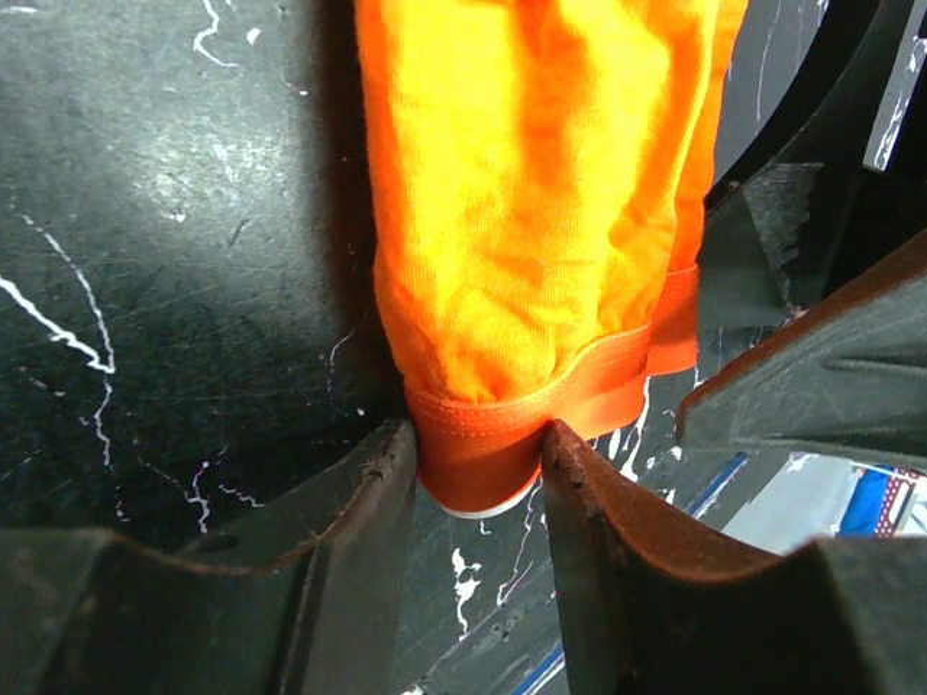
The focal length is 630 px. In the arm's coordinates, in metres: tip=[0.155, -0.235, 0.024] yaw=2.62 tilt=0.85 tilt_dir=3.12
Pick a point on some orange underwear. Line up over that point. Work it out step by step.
Orange underwear: pixel (535, 217)
Where the gripper would land: (475, 427)
Error right in the picture ≈ 0.004 m
Error up in the picture ≈ 0.053 m
Picture right, in the arm's axes = (cos(yaw), sin(yaw)) = (cos(2.62), sin(2.62)) = (-0.867, 0.498)
Picture up, in the arm's axes = (-sin(yaw), cos(yaw)) = (-0.498, -0.867)
Move = error right * picture right + error up * picture up = 0.004 * (-0.867, 0.498) + 0.053 * (-0.498, -0.867) = (-0.030, -0.044) m
Target = tip + move = (0.155, -0.235) + (-0.030, -0.044) = (0.125, -0.279) m
Length of the move = sqrt((-0.030)^2 + (-0.044)^2) = 0.053 m
Already lined up (within 0.02 m)? 0.053 >= 0.02, so no
